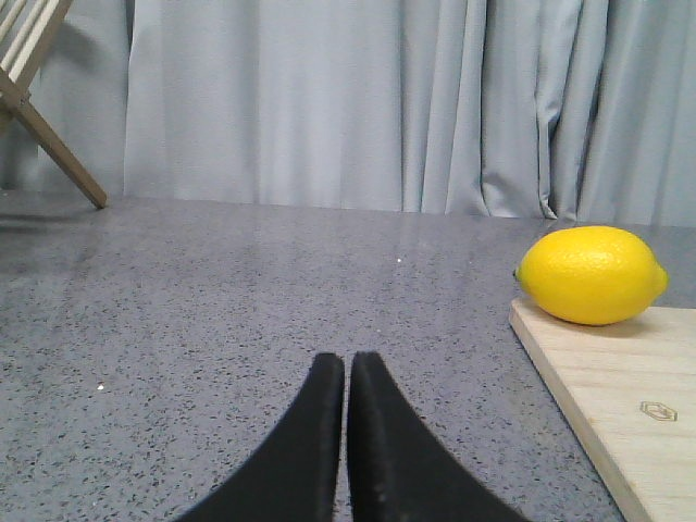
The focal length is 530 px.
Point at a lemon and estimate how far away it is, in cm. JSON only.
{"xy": [589, 275], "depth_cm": 34.0}
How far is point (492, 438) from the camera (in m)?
0.278
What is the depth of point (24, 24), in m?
0.554
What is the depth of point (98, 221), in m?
0.612
